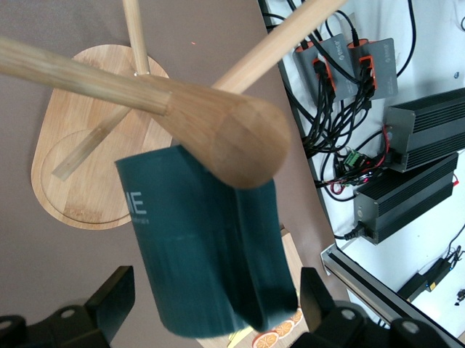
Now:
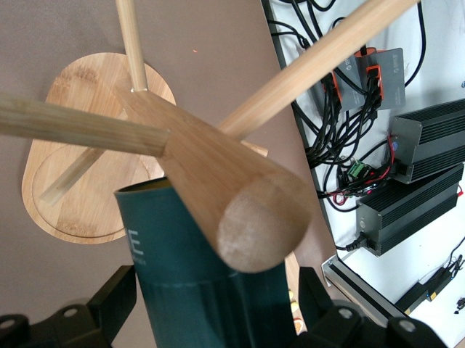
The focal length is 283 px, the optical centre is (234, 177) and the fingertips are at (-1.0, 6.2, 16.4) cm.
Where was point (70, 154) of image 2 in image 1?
[76, 141]
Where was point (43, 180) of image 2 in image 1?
[51, 167]
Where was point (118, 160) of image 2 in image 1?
[121, 149]
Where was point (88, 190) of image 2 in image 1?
[93, 177]
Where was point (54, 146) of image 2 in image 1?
[61, 134]
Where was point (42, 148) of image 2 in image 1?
[50, 136]
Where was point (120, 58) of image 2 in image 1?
[123, 50]
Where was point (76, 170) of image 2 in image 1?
[85, 147]
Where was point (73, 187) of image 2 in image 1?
[80, 170]
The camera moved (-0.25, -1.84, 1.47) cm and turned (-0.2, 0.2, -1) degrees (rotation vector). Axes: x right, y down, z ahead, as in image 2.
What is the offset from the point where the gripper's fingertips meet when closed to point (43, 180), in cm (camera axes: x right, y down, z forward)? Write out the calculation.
In image 1: (51, 167)
Lens distortion: small
Without the rotation = (51, 167) rotated by (0.2, -0.2, 1) degrees = (50, 163)
Shift in y = 163 − 180 = -17 px
Pixels from centre = 163 − 177 = -14 px
Depth = (focal length × move down − pixels from centre × move ahead) / shift = (283 × (-1.84) − (-14) × 1.47) / (-17) = (-520.72 − (-20.58)) / (-17) = -500.14 / (-17) = 29.4 cm
Right of the camera ≈ -20.1 cm
Down from the camera ≈ 0.4 cm
Offset = (right, down, depth) − fingertips = (-20.1, 0.4, 29.4) − (-1.0, 6.2, 16.4) = (-19.1, -5.8, 13.0) cm
Between the fingers? no
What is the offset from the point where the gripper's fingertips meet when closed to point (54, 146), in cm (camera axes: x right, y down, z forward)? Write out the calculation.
In image 1: (61, 134)
Lens distortion: small
Without the rotation = (61, 134) rotated by (0.2, -0.2, 1) degrees = (60, 130)
Shift in y = 130 − 146 = -16 px
Pixels from centre = 130 − 177 = -47 px
Depth = (focal length × move down − pixels from centre × move ahead) / shift = (283 × (-1.84) − (-47) × 1.47) / (-16) = (-520.72 − (-69.09)) / (-16) = -451.63 / (-16) = 28.2 cm
Right of the camera ≈ -18.2 cm
Down from the camera ≈ -3.1 cm
Offset = (right, down, depth) − fingertips = (-18.2, -3.1, 28.2) − (-1.0, 6.2, 16.4) = (-17.2, -9.3, 11.8) cm
Between the fingers? no
